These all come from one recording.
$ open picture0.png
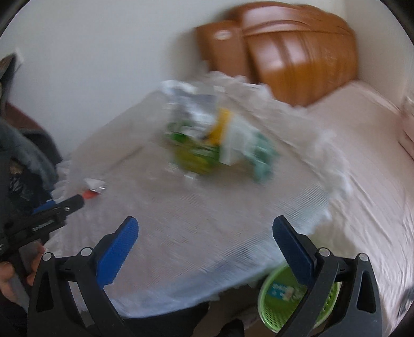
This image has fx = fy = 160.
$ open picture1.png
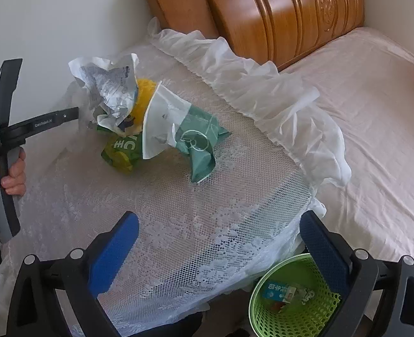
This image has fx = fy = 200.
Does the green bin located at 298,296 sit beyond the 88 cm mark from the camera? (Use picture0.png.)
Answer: no
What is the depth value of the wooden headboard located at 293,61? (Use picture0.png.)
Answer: It's 52.4 cm away.
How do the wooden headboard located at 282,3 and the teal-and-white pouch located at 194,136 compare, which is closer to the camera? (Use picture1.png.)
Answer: The teal-and-white pouch is in front.
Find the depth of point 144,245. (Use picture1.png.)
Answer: I'd say 19.8 cm.
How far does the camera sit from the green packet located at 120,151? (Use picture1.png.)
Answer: The camera is 21.8 cm from the green packet located at 120,151.
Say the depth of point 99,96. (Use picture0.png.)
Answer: I'd say 46.1 cm.
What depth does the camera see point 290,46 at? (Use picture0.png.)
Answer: 48.9 cm, roughly.
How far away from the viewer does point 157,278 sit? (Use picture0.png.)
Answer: Roughly 19.2 cm from the viewpoint.
